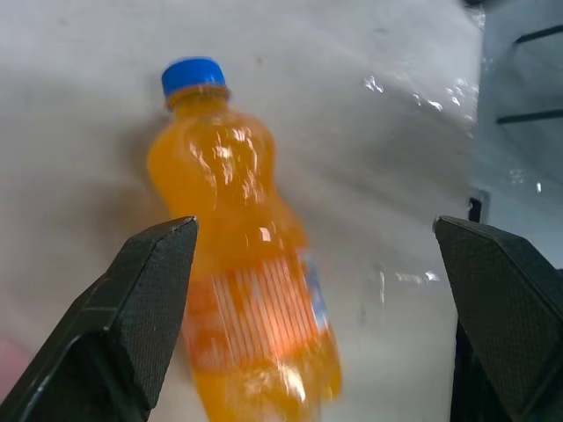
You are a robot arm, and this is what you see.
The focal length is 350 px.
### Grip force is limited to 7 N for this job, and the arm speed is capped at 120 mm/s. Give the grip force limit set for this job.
The grip force limit is 7 N.

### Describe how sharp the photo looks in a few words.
Slightly soft and blurry

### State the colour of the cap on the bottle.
The cap is blue.

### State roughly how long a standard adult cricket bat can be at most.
About 96.5 cm (38 inches)

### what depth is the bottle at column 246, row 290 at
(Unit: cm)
12.4 cm

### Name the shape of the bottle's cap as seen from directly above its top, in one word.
Round

